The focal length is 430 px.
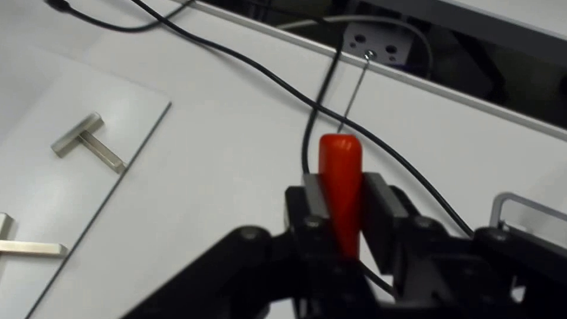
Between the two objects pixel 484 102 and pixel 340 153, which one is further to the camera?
pixel 484 102

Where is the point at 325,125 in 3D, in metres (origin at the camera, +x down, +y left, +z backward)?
(-0.039, -0.048, -0.504)

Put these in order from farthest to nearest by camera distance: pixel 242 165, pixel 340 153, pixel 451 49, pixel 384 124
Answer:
pixel 451 49 → pixel 384 124 → pixel 242 165 → pixel 340 153

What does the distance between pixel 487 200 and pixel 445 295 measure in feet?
1.350

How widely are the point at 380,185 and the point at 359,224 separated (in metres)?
0.018

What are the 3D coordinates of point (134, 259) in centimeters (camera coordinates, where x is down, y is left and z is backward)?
(9.5, 14.2, -40.6)

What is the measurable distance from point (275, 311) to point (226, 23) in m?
0.377

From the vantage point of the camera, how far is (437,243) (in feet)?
0.398

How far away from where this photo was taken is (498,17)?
607mm

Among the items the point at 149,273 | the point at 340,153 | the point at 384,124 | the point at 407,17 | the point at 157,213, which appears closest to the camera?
the point at 340,153

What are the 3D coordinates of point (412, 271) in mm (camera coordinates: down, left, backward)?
(30, -34, -119)

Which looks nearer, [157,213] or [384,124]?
[157,213]

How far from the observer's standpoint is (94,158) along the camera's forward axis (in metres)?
0.457

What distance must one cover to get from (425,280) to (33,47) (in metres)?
0.575

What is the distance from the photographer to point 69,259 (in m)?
0.400

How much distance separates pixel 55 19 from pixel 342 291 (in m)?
0.603

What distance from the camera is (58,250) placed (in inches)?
15.36

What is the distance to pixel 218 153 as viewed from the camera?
1.553 feet

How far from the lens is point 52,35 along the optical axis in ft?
1.785

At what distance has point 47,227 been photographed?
413 mm

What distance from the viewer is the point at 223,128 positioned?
491 millimetres

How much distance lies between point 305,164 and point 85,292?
0.248 metres

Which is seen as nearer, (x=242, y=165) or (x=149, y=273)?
(x=149, y=273)
